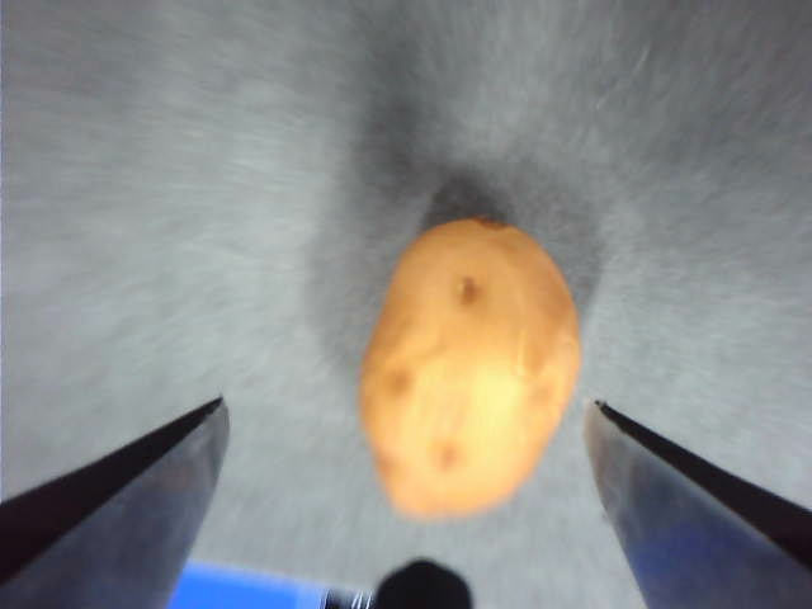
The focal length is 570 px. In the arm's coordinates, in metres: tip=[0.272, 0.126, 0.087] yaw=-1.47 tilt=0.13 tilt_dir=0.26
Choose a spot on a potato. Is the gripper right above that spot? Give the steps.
Potato: at (471, 363)
Spot straight below the gripper: (417, 369)
Offset right in the picture ≈ 0.015 m
Offset up in the picture ≈ 0.003 m
Picture right, in the arm's axes = (cos(yaw), sin(yaw)) = (cos(-1.47), sin(-1.47)) = (0.101, -0.995)
Picture up, in the arm's axes = (-sin(yaw), cos(yaw)) = (0.995, 0.101)
Move = offset right * picture right + offset up * picture up = 0.015 * (0.101, -0.995) + 0.003 * (0.995, 0.101) = (0.005, -0.015) m
Target = tip + move = (0.272, 0.126) + (0.005, -0.015) = (0.277, 0.111) m
Length of the move = sqrt(0.005^2 + (-0.015)^2) = 0.016 m
Lined up (within 0.02 m)? 0.016 < 0.02, so yes
